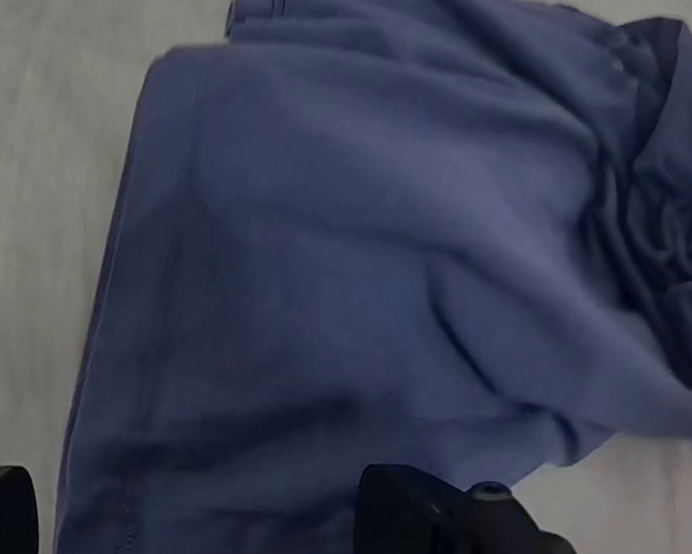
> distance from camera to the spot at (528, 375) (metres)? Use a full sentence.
Relative to the camera, the spot at (528, 375) sits at a depth of 0.170 m.
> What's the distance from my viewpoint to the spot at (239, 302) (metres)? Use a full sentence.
The z-distance from the camera to the spot at (239, 302) is 0.150 m.
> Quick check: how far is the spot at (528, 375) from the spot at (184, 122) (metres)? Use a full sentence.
The distance of the spot at (528, 375) from the spot at (184, 122) is about 0.153 m.
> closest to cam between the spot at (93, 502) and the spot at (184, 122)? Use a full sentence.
Looking at the spot at (93, 502) and the spot at (184, 122), what sits nearer the lens is the spot at (93, 502).
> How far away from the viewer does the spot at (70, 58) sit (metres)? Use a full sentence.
The distance between the camera and the spot at (70, 58) comes out to 0.162 m.
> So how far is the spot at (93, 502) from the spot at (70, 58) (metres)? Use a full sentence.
The real-world distance between the spot at (93, 502) and the spot at (70, 58) is approximately 0.171 m.
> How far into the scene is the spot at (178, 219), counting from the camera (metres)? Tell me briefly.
The spot at (178, 219) sits 0.152 m from the camera.
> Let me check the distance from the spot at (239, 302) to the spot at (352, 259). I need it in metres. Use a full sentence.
The spot at (352, 259) lies at a distance from the spot at (239, 302) of about 0.041 m.
